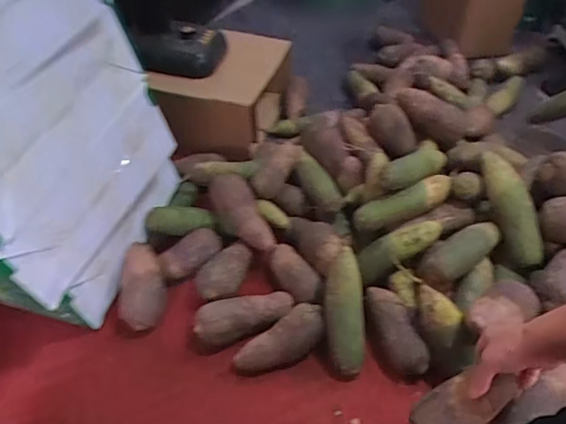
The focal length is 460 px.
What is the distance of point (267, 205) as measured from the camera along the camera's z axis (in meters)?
0.928

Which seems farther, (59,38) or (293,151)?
(293,151)

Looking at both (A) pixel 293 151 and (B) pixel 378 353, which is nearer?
(B) pixel 378 353

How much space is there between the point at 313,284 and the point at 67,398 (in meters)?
0.420

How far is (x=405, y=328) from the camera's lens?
2.352 feet

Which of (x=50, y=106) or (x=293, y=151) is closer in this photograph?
(x=50, y=106)

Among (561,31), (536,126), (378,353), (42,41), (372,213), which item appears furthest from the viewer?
(561,31)

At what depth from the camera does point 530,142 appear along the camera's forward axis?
1186 mm

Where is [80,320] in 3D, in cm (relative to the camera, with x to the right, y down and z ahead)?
(-34.5, 18.5, 77.9)

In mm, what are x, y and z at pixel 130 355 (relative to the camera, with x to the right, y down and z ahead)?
(-248, 234, 746)

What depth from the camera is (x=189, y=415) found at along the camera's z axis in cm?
68.1

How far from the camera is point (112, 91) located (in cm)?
69.1

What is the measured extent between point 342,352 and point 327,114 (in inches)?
22.96

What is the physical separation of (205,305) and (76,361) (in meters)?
0.220

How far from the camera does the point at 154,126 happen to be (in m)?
0.790

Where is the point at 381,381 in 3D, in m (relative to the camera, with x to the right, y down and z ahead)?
(0.154, 0.266, 0.717)

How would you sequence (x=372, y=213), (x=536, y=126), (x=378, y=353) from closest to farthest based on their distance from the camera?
(x=378, y=353), (x=372, y=213), (x=536, y=126)

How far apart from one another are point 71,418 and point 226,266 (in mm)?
325

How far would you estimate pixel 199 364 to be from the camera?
2.453ft

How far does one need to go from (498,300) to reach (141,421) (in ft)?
1.791

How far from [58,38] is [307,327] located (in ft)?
1.732

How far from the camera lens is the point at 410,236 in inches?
31.33

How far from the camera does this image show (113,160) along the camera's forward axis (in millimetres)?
725
